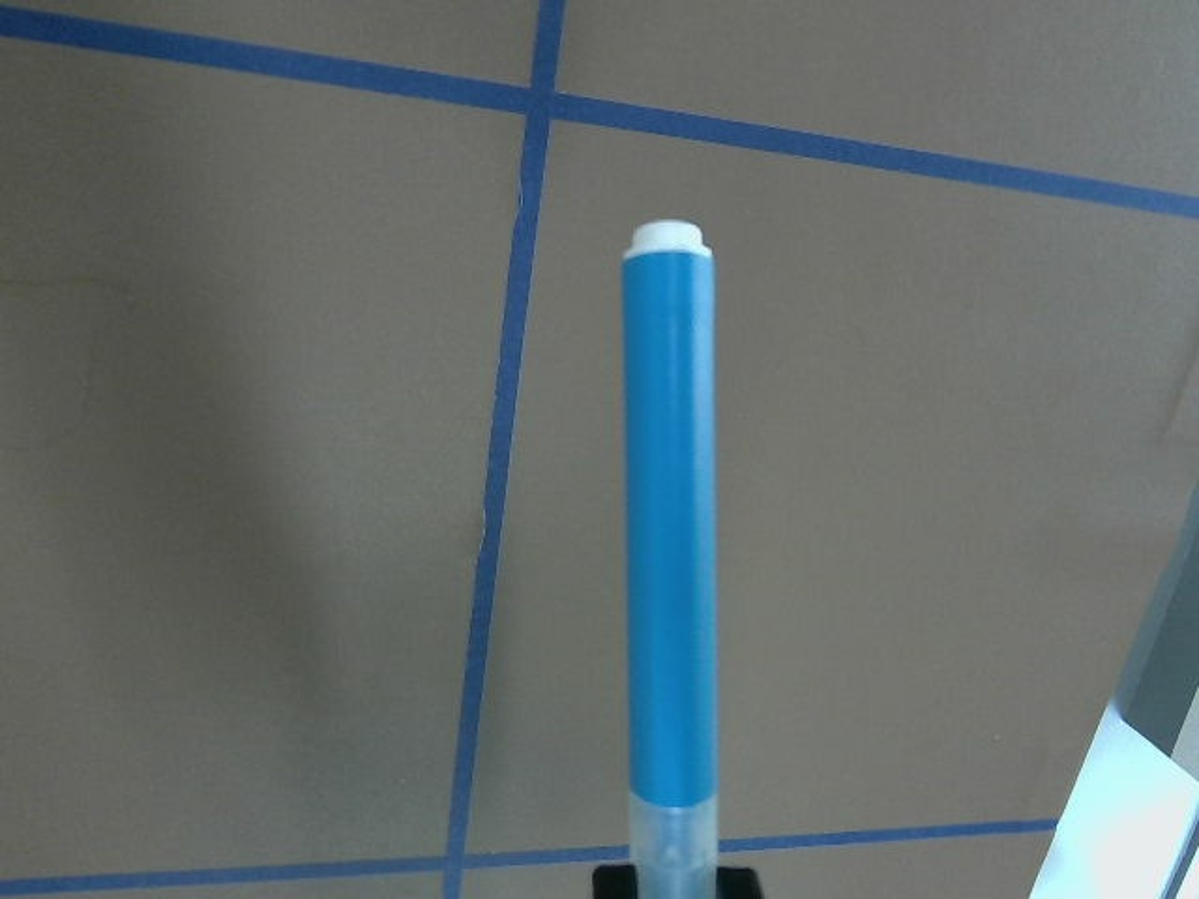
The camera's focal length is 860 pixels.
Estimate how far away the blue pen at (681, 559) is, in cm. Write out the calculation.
Real size ≈ 1.4 cm
Edge pixels: (628, 560), (714, 559)
Size in the image = sqrt((714 - 628)^2 + (560 - 559)^2) = 86 px
Distance from the camera = focal length * real size / size in the image = 860 * 1.4 / 86 = 14.0 cm
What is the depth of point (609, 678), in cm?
45.9
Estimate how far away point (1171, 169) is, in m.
0.422
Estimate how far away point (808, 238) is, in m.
0.396
